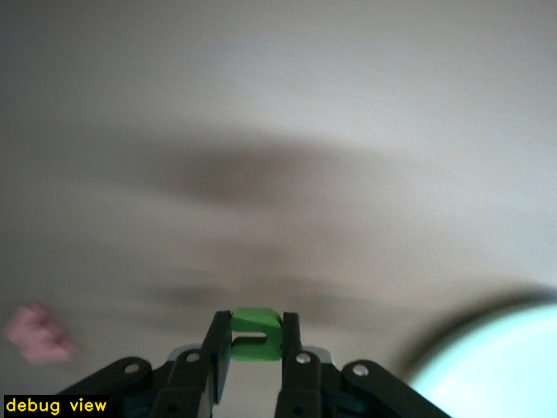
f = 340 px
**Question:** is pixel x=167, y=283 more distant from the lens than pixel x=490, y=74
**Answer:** yes

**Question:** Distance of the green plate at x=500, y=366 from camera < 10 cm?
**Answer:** no

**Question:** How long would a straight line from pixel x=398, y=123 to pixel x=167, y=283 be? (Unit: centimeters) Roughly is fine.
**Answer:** 16

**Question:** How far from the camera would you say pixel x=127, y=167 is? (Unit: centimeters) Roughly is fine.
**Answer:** 18

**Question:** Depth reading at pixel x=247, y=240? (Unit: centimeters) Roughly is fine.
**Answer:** 19

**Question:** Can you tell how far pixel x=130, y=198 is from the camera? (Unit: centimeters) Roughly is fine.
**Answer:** 19

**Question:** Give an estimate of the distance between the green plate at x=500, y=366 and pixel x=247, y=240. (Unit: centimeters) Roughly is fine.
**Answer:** 17

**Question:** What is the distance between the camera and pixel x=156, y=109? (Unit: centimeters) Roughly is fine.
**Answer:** 17

